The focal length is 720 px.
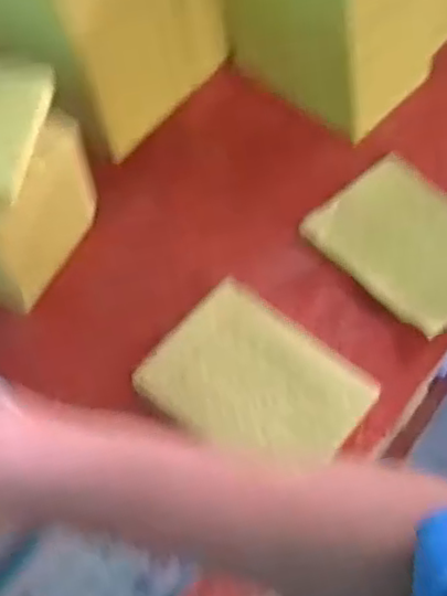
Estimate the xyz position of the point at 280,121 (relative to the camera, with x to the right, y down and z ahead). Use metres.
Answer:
(0.056, -0.164, 0.706)

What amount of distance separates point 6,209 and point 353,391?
0.972ft

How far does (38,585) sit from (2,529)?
20.9 centimetres

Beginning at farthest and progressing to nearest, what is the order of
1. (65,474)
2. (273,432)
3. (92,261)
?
(92,261), (273,432), (65,474)

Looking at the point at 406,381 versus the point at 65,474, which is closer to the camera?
the point at 65,474

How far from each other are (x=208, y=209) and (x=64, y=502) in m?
0.426

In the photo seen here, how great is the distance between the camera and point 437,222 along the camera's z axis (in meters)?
0.647

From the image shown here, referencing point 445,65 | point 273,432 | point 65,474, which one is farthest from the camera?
point 445,65

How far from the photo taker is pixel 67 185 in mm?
623

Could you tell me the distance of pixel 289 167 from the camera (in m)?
0.680

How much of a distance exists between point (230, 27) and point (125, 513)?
22.02 inches

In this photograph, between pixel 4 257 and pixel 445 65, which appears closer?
pixel 4 257

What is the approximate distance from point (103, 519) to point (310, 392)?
0.296 m

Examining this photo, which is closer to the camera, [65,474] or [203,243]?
[65,474]

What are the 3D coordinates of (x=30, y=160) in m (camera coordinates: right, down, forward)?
(-0.147, -0.102, 0.576)

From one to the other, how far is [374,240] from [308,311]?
9.0 cm

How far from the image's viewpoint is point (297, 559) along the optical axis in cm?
32.1

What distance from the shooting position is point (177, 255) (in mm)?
655

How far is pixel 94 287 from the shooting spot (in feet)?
2.109

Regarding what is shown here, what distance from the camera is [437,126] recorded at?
2.464 ft

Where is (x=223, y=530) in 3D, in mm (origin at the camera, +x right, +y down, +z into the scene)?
(0, 104, 310)

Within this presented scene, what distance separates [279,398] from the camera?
0.559 meters

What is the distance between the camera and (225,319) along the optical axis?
0.593 meters
